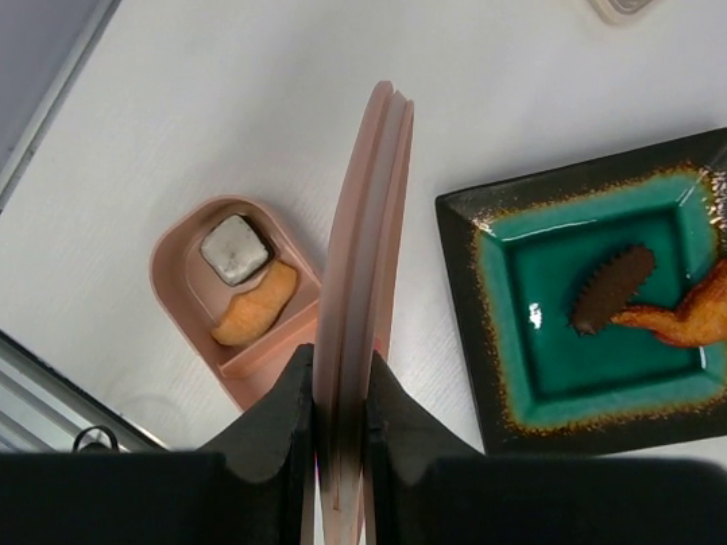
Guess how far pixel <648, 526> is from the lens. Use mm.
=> approximately 31 millimetres
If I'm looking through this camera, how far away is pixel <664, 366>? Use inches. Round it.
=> approximately 15 inches
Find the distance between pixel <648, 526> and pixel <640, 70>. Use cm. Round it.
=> approximately 42 centimetres
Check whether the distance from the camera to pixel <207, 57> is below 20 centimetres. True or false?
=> false
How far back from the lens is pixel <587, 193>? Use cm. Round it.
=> approximately 37 centimetres
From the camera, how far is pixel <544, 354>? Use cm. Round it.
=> approximately 38 centimetres
